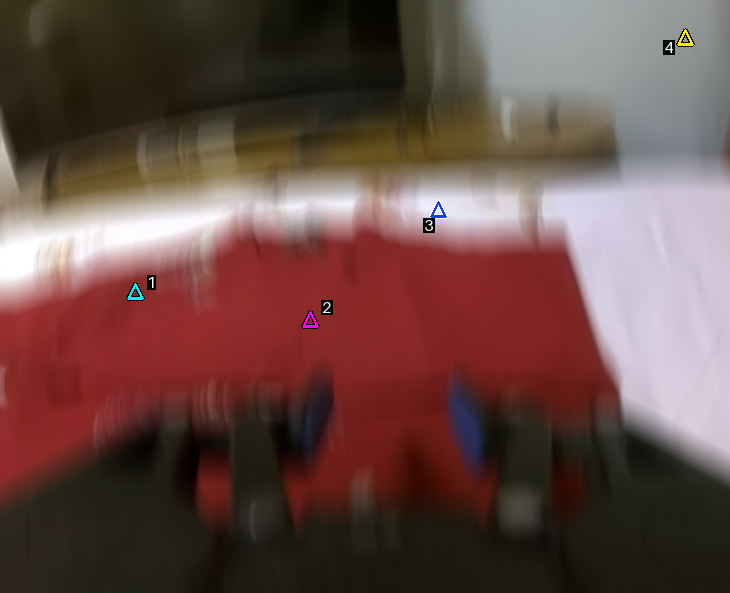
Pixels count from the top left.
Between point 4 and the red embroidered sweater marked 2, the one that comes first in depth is the red embroidered sweater marked 2.
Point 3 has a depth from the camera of 16.9 inches.
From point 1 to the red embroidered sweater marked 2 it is 7.3 inches.
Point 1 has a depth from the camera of 14.5 inches.
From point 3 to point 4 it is 43.0 inches.
